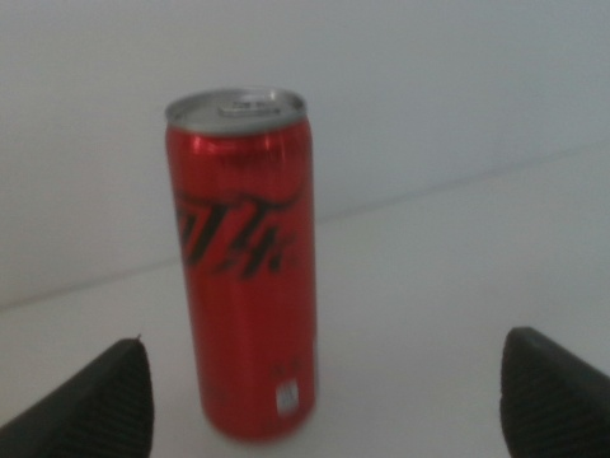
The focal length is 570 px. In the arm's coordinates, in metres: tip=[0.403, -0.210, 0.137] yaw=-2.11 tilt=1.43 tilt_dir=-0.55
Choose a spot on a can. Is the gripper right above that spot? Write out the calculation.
Can: at (244, 255)
Where the gripper would land: below the image
Gap right in the image ≈ -0.024 m
Gap up in the image ≈ 0.091 m
Image right, in the arm's axes = (cos(yaw), sin(yaw)) = (cos(-2.11), sin(-2.11)) = (-0.513, -0.858)
Image up, in the arm's axes = (-sin(yaw), cos(yaw)) = (0.858, -0.513)
Move = gap right · image right + gap up · image up = -0.024 · (-0.513, -0.858) + 0.091 · (0.858, -0.513) = (0.090, -0.026) m
New position = tip + move = (0.403, -0.210) + (0.090, -0.026) = (0.493, -0.236) m
Length of the move = √(0.090² + (-0.026)²) = 0.094 m
Lined up (within 0.02 m)? 0.094 ≥ 0.02, so no
